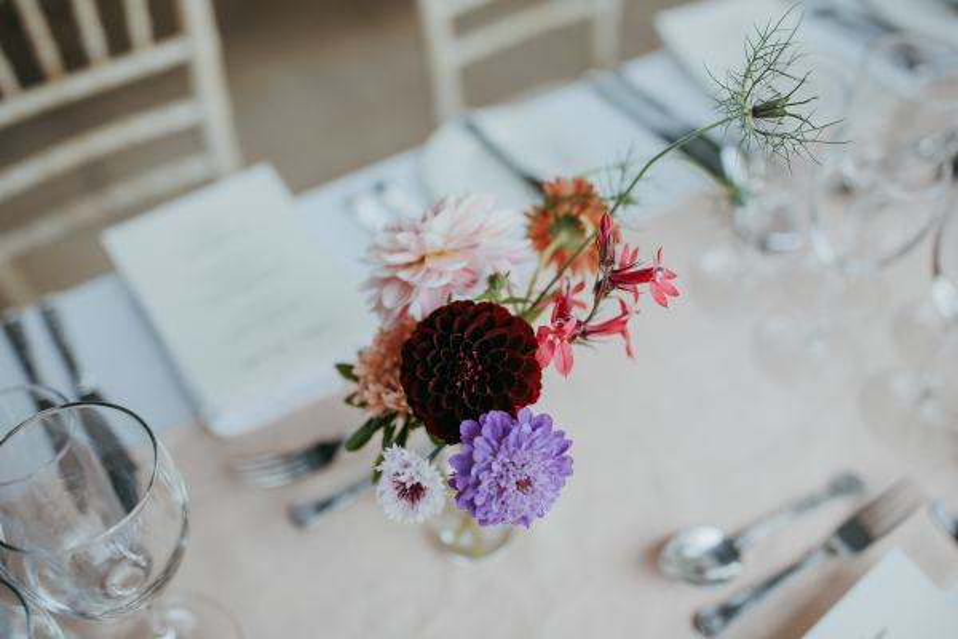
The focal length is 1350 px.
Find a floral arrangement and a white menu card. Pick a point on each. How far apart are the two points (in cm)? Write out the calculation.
Floral arrangement: pixel (519, 320), depth ≈ 73.3 cm
White menu card: pixel (243, 299), depth ≈ 107.4 cm
Offset in the image plane ≈ 21.0 cm
Depth offset = 107.4 - 73.3 = 34.1 cm
Straight-line distance = √(offset in the image plane² + depth offset²) = √(21.0² + 34.1²) = 40.0 cm
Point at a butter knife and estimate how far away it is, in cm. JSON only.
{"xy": [95, 419], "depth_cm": 82.9}
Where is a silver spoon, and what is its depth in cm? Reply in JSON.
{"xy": [727, 548], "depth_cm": 93.4}
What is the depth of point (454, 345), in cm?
72.6
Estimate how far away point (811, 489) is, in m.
0.97
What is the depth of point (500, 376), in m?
0.72
